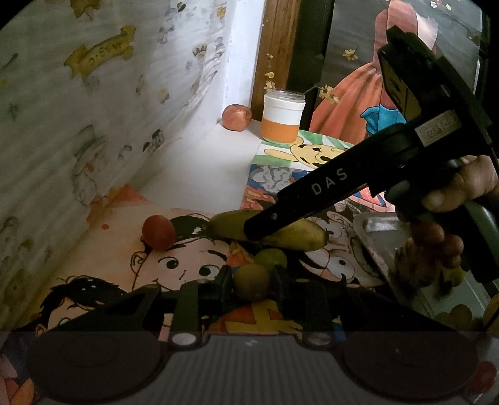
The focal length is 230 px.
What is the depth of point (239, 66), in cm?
46.6
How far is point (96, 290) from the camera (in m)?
0.141
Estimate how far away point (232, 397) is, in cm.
3.8
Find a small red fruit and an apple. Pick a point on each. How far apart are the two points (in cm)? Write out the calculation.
Small red fruit: pixel (158, 232), depth ≈ 18.0 cm
Apple: pixel (236, 116), depth ≈ 46.2 cm
Difference in the image plane ≈ 22.9 cm
Depth difference = 46.2 - 18.0 = 28.2 cm
Distance = √(difference in the image plane² + depth difference²) = √(22.9² + 28.2²) = 36.3 cm
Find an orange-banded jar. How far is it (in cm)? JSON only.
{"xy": [283, 116], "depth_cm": 42.2}
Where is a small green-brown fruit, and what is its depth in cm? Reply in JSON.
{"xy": [251, 280], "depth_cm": 14.6}
